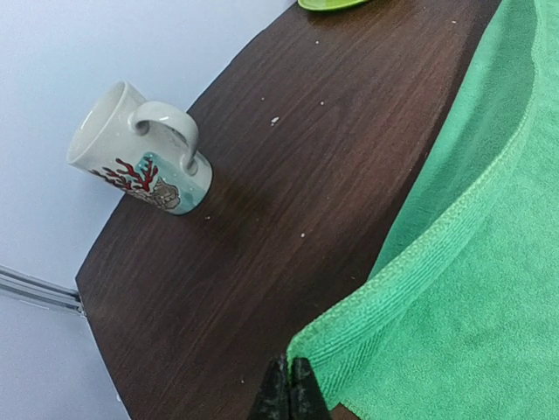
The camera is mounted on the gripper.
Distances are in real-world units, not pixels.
[request] Report the point-to-point distance between the point at <69, 127> and the point at <235, 80>. Use a full sentence.
[reply] The distance of the point at <69, 127> from the point at <235, 80> is about 24.0 centimeters.
[request] Checking: how far is the point at <334, 150> from the point at <189, 379>? Use a full sentence.
[reply] Between the point at <334, 150> and the point at <189, 379>, the distance is 24.8 centimeters.
[request] Estimate the camera's range to the point at <329, 234>. Use a full sentence.
[reply] From the look of it, the point at <329, 234> is 22.9 centimeters from the camera.
[request] Judging by depth only, is the point at <69, 127> nearer to the viewer than the point at <235, 80>? Answer yes or no.
[reply] yes
[request] I'd like the distance from the camera to the point at <189, 379>. Use a full sentence.
[reply] The photo places the point at <189, 379> at a depth of 23.2 centimeters.
[request] Which one is closer to the lens, the point at <37, 297> or the point at <354, 193>, in this image? Use a full sentence.
[reply] Between the point at <37, 297> and the point at <354, 193>, the one that comes first in depth is the point at <354, 193>.
[request] Does the point at <334, 150> lie beyond 39 centimeters of the camera? Answer yes or no.
[reply] no
